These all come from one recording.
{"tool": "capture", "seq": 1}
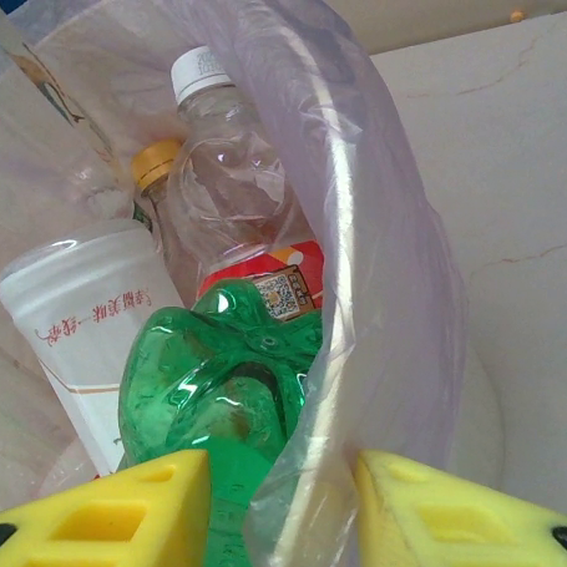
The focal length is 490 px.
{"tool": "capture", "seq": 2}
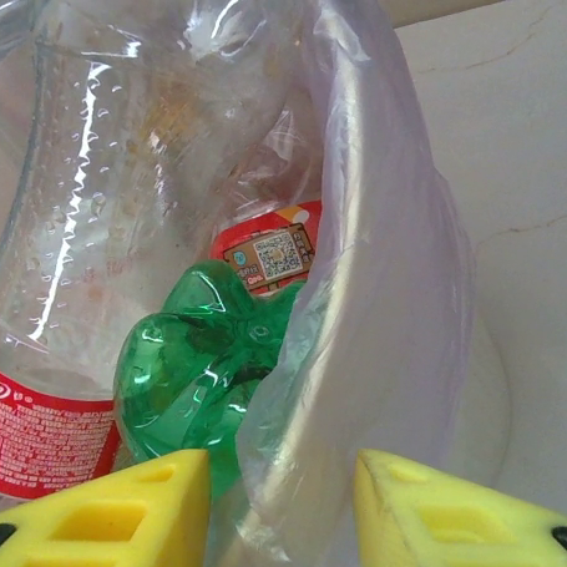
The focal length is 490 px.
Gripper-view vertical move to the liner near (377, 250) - up
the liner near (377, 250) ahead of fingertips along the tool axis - 2.3 cm
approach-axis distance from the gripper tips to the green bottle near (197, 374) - 2.2 cm
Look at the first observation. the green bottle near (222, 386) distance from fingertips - 3.0 cm
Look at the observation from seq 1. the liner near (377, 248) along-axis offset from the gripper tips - 2.0 cm
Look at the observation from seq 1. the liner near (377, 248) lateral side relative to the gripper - right
